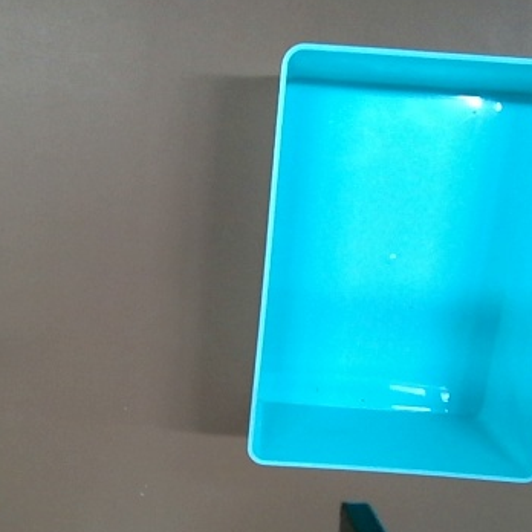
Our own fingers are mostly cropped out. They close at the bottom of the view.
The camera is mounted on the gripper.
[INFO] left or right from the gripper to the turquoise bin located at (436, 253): Right
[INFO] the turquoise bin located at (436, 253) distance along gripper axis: 374 mm
